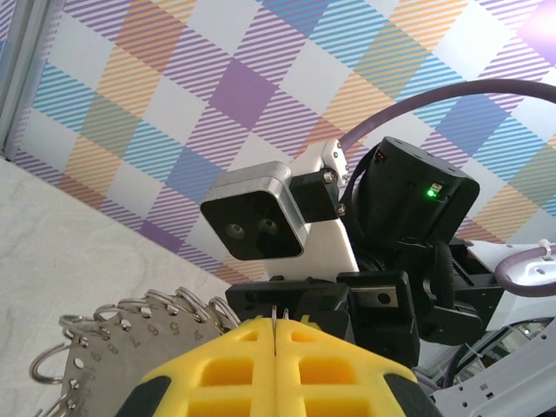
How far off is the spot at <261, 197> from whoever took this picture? 15 centimeters
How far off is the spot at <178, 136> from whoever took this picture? 61 centimeters
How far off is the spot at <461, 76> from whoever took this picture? 55 centimeters
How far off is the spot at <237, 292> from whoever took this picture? 18 centimeters
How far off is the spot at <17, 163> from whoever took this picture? 65 centimeters
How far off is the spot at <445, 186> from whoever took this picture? 21 centimeters
